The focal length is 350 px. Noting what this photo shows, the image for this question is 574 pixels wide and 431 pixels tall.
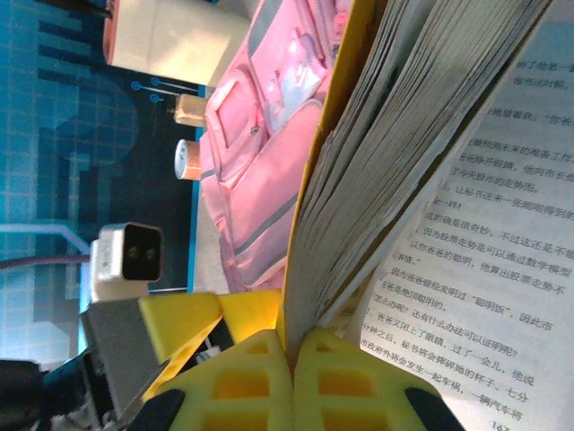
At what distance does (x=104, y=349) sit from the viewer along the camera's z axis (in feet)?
0.580

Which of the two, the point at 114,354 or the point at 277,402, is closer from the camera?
the point at 277,402

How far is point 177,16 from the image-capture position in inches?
20.23

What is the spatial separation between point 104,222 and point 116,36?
0.388m

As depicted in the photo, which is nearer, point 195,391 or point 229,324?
point 195,391

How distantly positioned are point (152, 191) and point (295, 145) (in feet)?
1.688

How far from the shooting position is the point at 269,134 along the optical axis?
0.421m

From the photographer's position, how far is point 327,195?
3.62 inches

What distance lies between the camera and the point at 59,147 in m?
0.678

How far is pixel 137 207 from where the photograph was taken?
0.766 m

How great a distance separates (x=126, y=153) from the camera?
744mm

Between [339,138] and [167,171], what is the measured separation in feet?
2.507

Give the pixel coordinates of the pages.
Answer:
(404, 162)

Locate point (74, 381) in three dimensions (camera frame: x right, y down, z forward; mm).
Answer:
(-148, 112, 240)

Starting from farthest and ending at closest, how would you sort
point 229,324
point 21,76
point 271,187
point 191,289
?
point 191,289 > point 21,76 > point 271,187 > point 229,324

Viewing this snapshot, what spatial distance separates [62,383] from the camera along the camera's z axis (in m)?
0.246

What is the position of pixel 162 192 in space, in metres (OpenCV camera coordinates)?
(-0.284, -0.060, 0.793)
